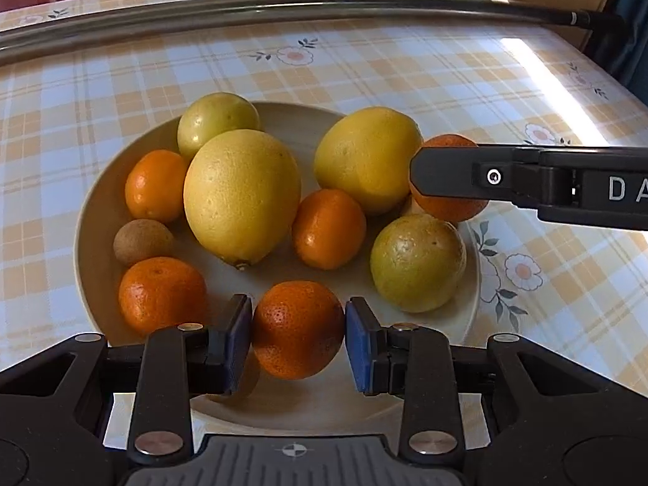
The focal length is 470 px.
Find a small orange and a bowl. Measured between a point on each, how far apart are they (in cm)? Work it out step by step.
Small orange: pixel (153, 186), depth ≈ 21.6 cm
Bowl: pixel (319, 405), depth ≈ 17.9 cm
Difference across the image ≈ 12.0 cm
Depth difference = 21.6 - 17.9 = 3.7 cm
Straight-line distance = √(difference across the image² + depth difference²) = √(12.0² + 3.7²) = 12.6 cm
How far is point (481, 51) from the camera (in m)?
0.439
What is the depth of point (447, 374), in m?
0.080
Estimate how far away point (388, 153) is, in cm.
22.5
